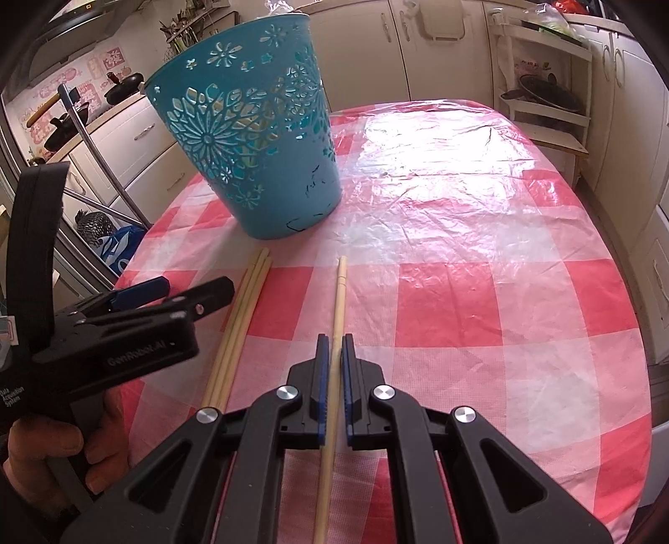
Seen from the camera, the surface at (384, 392) lies at a depth of 8 cm.
The range from the camera to the single chopstick at (339, 293) is 15 cm.
The checked tablecloth at (481, 301) is at a depth of 12 cm.
The teal basket at (251, 138) sits 13 cm from the camera.
